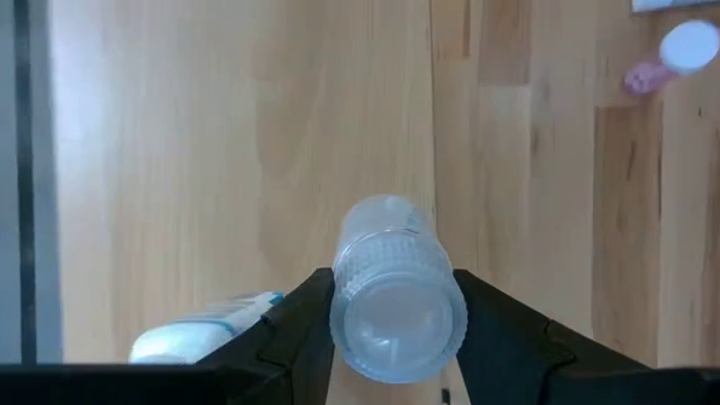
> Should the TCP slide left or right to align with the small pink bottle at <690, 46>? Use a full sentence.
To reach the small pink bottle at <690, 46>, the hand has to go right.
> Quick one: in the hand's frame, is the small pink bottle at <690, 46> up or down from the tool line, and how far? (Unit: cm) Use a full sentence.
For the arm to point straight at the small pink bottle at <690, 46>, its up/down shift in gripper coordinates is 7.3 cm up.
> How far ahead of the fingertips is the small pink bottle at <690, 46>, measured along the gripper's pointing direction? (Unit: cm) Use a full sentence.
The forward offset of the small pink bottle at <690, 46> from the gripper's fingertips along the gripper's pointing direction is 14.0 cm.
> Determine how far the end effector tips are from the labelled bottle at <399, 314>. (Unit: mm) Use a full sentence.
Measured at the fingertips, my distance to the labelled bottle at <399, 314> is 21 mm.
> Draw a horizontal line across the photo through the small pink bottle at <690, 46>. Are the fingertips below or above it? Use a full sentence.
The fingertips appear below the small pink bottle at <690, 46> in the photo.
